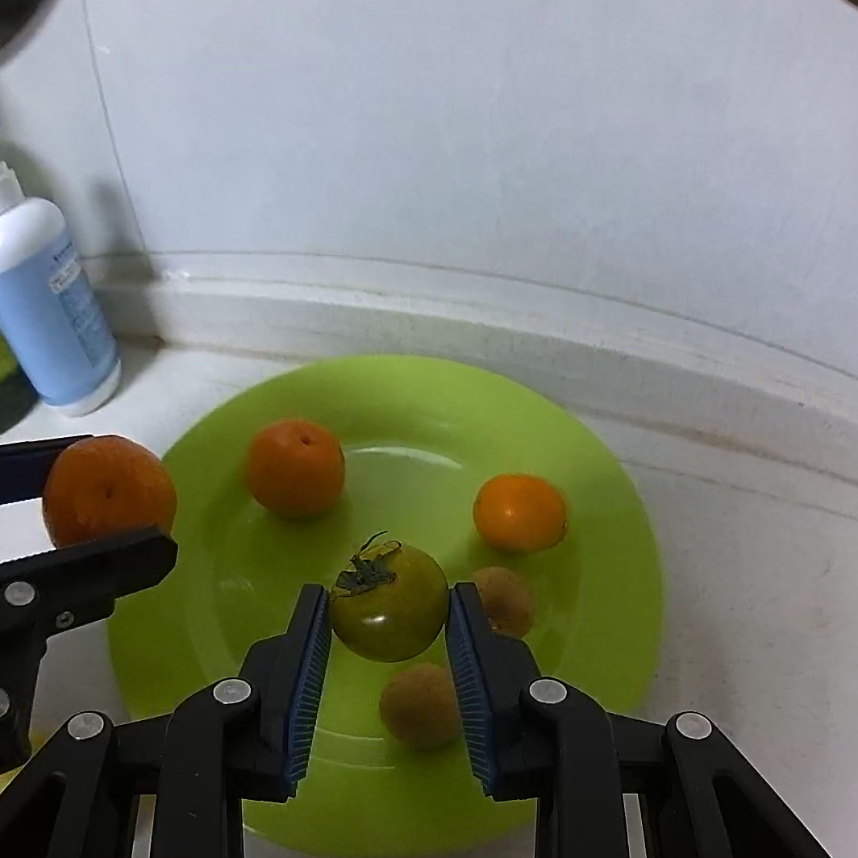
For the green tomato, the width is 1.0 inches.
The distance from the camera to the lime green plate is 9.1 inches.
Straight-line distance, the lime green plate near x=422, y=431 to the green tomato near x=387, y=606: 5.3 inches.
